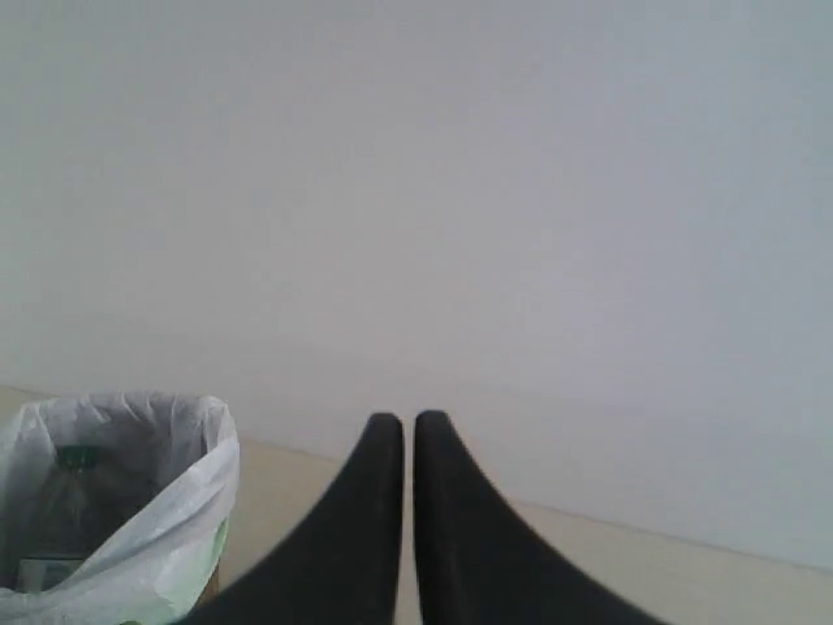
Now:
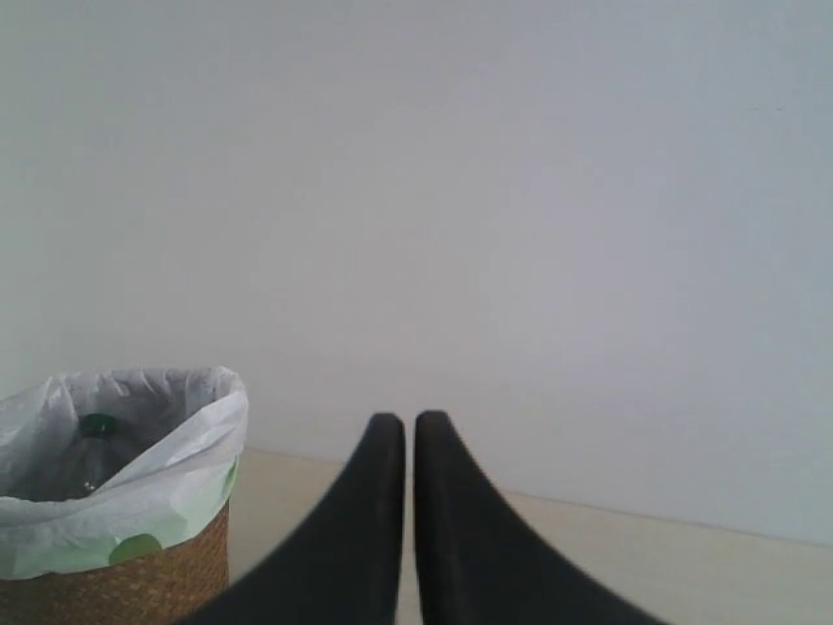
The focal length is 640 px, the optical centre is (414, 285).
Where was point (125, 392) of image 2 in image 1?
[106, 418]
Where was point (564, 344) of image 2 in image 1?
[580, 364]
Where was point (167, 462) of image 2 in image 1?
[151, 535]
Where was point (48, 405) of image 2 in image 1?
[22, 439]
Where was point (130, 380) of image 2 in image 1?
[111, 406]
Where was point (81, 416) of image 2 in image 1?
[58, 446]
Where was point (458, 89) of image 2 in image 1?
[480, 84]
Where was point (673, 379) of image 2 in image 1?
[695, 408]
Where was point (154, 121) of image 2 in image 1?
[130, 96]
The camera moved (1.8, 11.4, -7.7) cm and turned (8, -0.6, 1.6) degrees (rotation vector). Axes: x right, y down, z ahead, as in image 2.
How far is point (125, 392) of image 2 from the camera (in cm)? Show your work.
In image 1: (106, 418)
Lens distortion: small
Corrected for the turn = (106, 418) rotated by (-8, 0.6, -1.6) degrees = (107, 523)
Shift in y = 523 - 392 = 131 px
Pixels from centre = 523 - 285 = 238 px
Depth = (focal length * move down - pixels from centre * move ahead) / shift = (640 * 11.4 - 238 * (-7.7)) / 131 = (7296 - (-1832.6)) / 131 = 9128.6 / 131 = 69.7 cm
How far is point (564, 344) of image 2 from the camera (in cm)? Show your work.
In image 1: (580, 364)
Lens distortion: small
Corrected for the turn = (580, 364) rotated by (-8, 0.6, -1.6) degrees = (595, 452)
Shift in y = 452 - 344 = 108 px
Pixels from centre = 452 - 285 = 167 px
Depth = (focal length * move down - pixels from centre * move ahead) / shift = (640 * 11.4 - 167 * (-7.7)) / 108 = (7296 - (-1285.9)) / 108 = 8581.9 / 108 = 79.5 cm
